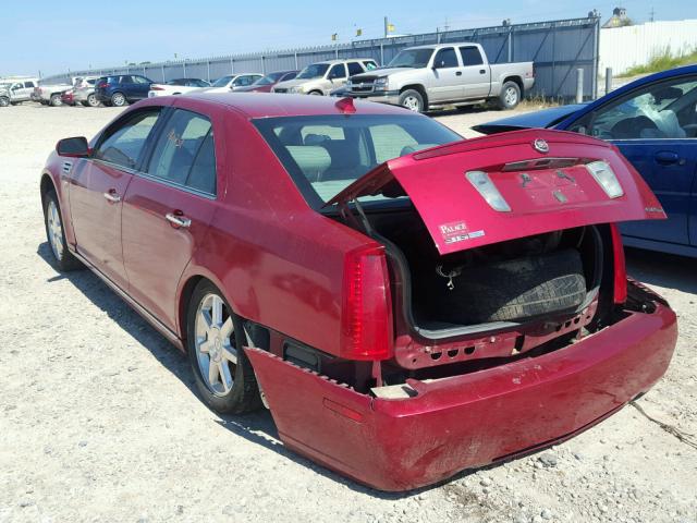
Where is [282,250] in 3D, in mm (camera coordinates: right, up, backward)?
(-270, 47, -2971)

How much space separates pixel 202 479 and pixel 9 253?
16.6 ft

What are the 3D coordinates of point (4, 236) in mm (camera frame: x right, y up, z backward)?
(-3771, 269, -7957)

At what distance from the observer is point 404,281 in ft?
8.96

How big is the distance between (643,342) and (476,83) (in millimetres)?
18787

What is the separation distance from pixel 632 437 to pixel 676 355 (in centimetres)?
106

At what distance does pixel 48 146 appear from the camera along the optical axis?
1720 centimetres

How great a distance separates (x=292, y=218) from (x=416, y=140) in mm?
1267

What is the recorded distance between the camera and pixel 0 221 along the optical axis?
8.74 m

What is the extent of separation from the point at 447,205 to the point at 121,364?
8.68ft

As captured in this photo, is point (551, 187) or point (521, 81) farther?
point (521, 81)

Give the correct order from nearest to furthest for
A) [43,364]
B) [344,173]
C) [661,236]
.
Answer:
[344,173] → [43,364] → [661,236]

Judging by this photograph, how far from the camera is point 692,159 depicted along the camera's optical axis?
5184 mm

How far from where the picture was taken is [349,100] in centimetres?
409

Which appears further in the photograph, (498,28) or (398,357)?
(498,28)

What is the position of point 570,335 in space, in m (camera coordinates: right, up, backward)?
(1.02, -0.34, -3.33)

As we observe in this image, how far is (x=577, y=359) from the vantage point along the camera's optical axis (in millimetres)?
2969

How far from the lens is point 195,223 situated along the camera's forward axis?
3.57 m

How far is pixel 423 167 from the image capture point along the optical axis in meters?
2.58

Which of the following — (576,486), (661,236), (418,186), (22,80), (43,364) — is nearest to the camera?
(418,186)

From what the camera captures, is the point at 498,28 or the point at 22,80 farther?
the point at 22,80

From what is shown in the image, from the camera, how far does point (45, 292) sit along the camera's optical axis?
19.2ft

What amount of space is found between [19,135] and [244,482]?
62.7 feet
